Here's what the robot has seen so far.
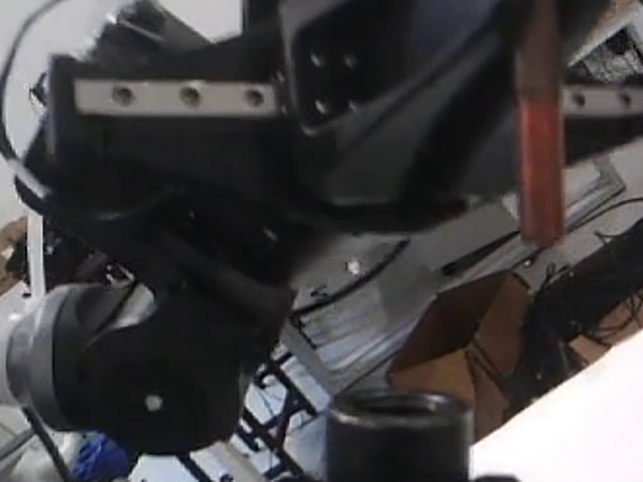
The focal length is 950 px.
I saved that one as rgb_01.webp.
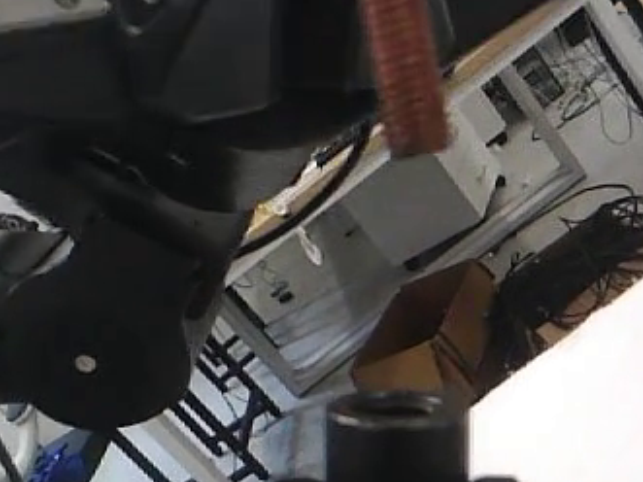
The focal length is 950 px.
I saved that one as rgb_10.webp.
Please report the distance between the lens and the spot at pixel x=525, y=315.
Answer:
2016 mm
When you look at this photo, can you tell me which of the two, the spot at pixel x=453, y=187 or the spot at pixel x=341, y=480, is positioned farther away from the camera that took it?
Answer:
The spot at pixel x=453, y=187
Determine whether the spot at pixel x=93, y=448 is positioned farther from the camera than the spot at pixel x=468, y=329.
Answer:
Yes
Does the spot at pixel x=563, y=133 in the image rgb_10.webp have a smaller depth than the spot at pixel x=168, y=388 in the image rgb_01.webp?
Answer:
No
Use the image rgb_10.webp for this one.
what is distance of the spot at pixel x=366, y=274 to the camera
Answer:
3453 mm
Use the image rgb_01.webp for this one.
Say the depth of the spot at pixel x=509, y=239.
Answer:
3126 mm
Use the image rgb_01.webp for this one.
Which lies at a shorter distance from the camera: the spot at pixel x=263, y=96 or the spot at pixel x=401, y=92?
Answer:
The spot at pixel x=401, y=92
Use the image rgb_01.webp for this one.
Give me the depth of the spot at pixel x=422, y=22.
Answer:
187 mm
